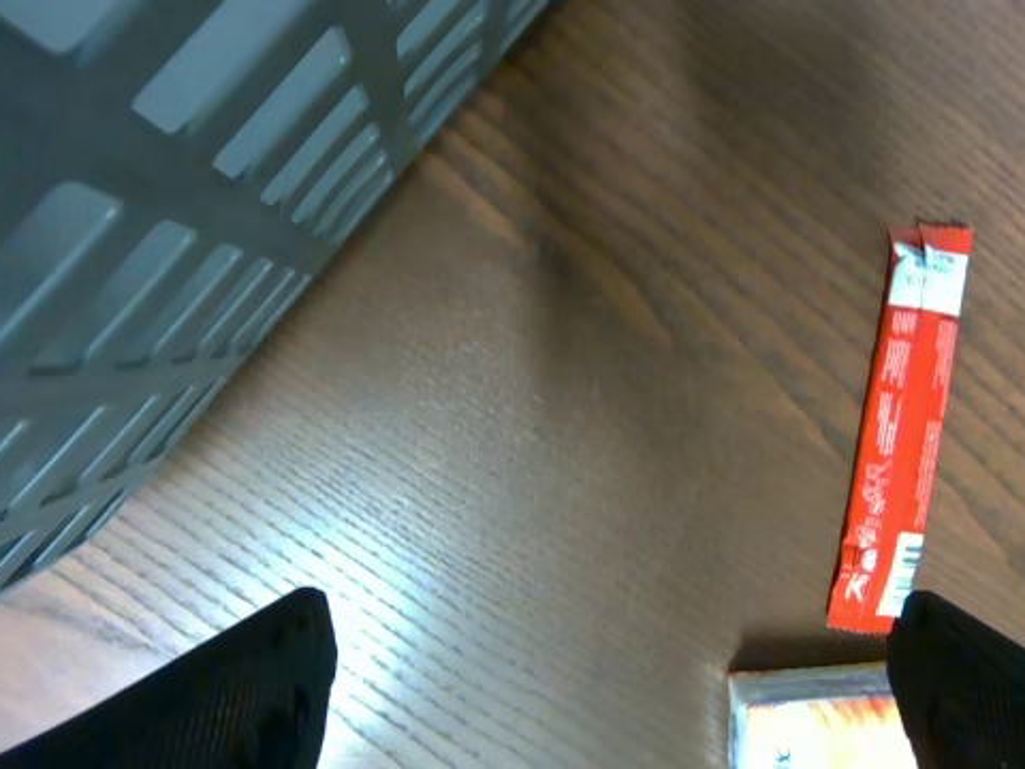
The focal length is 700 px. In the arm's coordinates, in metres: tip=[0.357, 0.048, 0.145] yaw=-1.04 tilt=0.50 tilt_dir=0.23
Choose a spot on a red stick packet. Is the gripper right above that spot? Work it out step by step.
Red stick packet: at (932, 246)
Going straight down, the gripper lands at: (533, 486)
Gap right in the image ≈ 0.149 m
Gap up in the image ≈ 0.091 m
Image right, in the arm's axes = (cos(yaw), sin(yaw)) = (cos(-1.04), sin(-1.04)) = (0.506, -0.862)
Image up, in the arm's axes = (-sin(yaw), cos(yaw)) = (0.862, 0.506)
Move = gap right × image right + gap up × image up = 0.149 × (0.506, -0.862) + 0.091 × (0.862, 0.506) = (0.154, -0.082) m
New position = tip + move = (0.357, 0.048) + (0.154, -0.082) = (0.511, -0.034) m
Distance to move = √(0.154² + (-0.082)²) = 0.174 m
Lined up (within 0.02 m)? 0.174 ≥ 0.02, so no
